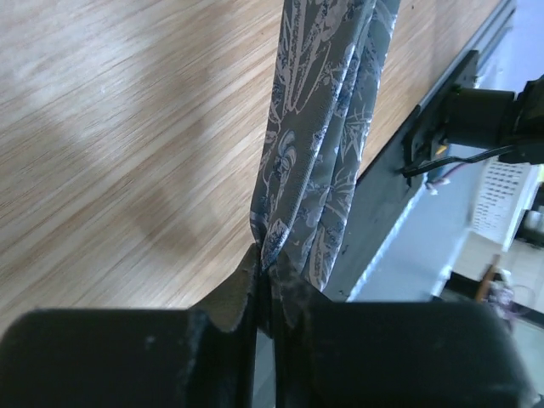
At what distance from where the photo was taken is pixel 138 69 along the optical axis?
0.118 metres

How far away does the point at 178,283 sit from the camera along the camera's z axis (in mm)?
163

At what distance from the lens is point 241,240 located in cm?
19.0

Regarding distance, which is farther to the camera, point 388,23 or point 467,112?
point 467,112

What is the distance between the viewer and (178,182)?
0.145 m

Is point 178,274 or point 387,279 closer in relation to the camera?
point 178,274

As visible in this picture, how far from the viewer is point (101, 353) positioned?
31mm

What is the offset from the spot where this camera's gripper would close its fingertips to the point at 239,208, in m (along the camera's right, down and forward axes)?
(-0.015, -0.017, 0.031)

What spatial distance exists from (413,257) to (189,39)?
1.480 ft

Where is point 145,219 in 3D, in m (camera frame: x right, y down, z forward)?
(-0.053, 0.006, 0.139)

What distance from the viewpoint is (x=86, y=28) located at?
102 mm

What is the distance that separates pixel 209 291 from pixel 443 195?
509 millimetres

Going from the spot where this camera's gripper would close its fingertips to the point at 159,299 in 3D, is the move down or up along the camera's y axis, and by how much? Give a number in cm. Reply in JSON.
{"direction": "down", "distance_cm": 2.6}

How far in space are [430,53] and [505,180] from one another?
50.4 centimetres

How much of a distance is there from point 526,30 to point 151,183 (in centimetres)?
68.3

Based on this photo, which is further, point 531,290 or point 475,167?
point 531,290

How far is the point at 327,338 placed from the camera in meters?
0.034

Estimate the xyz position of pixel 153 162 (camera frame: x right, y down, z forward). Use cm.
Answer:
(-4.8, -1.7, 13.3)

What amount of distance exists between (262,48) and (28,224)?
0.398 ft

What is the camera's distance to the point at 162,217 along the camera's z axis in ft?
0.475

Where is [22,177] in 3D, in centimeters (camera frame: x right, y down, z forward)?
(-7.7, -0.9, 10.1)

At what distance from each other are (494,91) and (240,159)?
1.055 feet

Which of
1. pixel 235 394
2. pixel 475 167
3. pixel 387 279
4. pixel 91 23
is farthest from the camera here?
pixel 475 167

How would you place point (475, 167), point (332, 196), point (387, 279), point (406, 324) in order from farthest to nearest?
point (475, 167)
point (387, 279)
point (332, 196)
point (406, 324)

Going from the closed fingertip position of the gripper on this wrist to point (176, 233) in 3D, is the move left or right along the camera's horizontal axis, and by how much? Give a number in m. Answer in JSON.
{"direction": "left", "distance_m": 0.041}

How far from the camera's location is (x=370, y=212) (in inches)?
12.27

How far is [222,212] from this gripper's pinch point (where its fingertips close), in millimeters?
35
